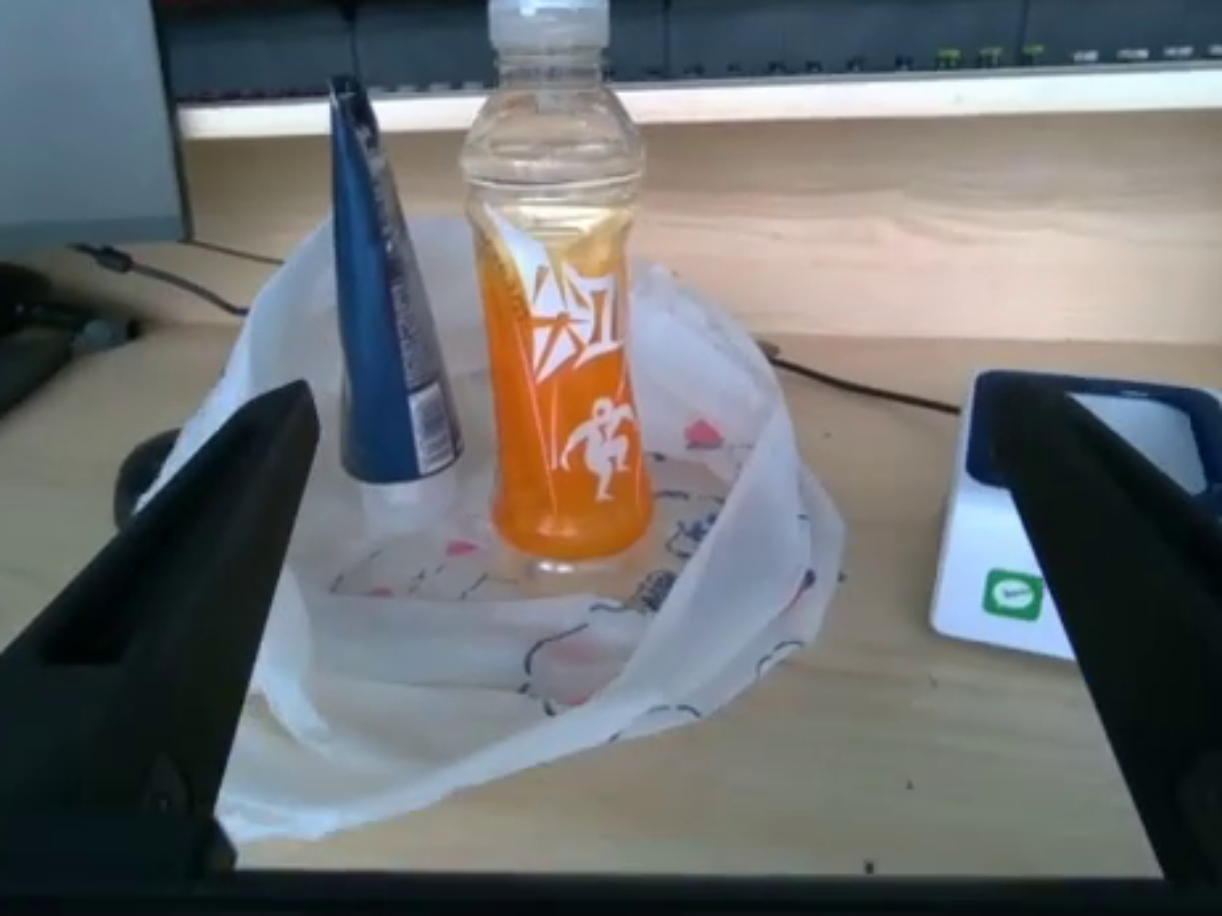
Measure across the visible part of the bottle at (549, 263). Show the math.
Physical size ~ 5.2 cm
Edge pixels: (478, 265), (623, 262)
Size in pixels = sqrt((623 - 478)**2 + (265 - 262)**2) = 145 px
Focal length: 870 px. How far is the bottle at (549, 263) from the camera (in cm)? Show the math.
Distance from the camera = focal length * physical size / size in pixels = 870 * 5.2 / 145 = 31.2 cm
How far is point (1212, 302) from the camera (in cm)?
57.7
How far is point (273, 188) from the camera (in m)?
0.67
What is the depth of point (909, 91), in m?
0.48
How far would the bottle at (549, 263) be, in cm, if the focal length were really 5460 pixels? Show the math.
Distance from the camera = focal length * physical size / size in pixels = 5460 * 5.2 / 145 = 195.8 cm
